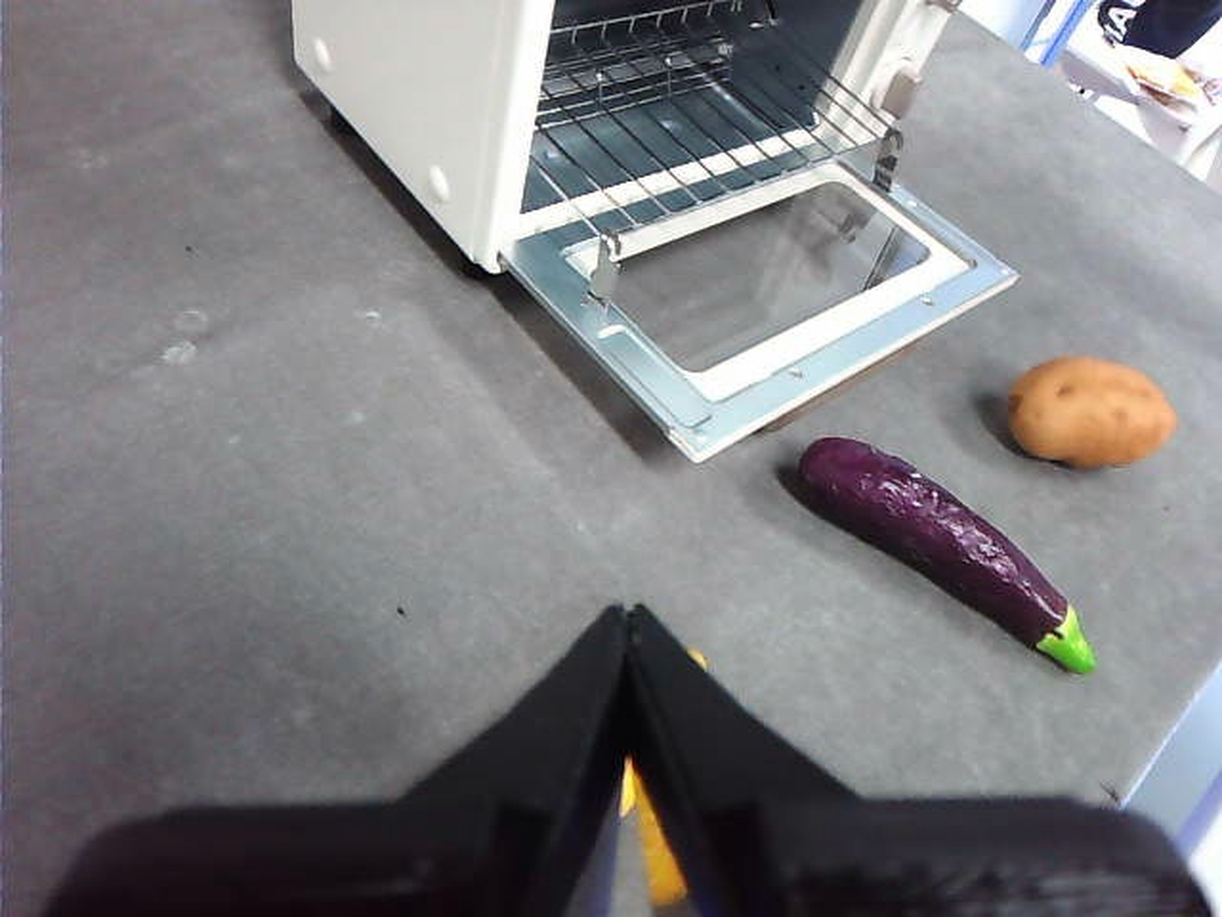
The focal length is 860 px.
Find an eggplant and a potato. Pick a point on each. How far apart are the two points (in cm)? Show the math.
Eggplant: pixel (863, 488), depth ≈ 43.3 cm
Potato: pixel (1089, 411), depth ≈ 48.6 cm
Gap across the image ≈ 14.5 cm
Depth gap = 48.6 - 43.3 = 5.3 cm
Total distance = √(gap across the image² + depth gap²) = √(14.5² + 5.3²) = 15.4 cm
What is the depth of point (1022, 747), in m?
0.401
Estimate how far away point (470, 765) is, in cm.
8.5
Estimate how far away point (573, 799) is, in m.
0.082
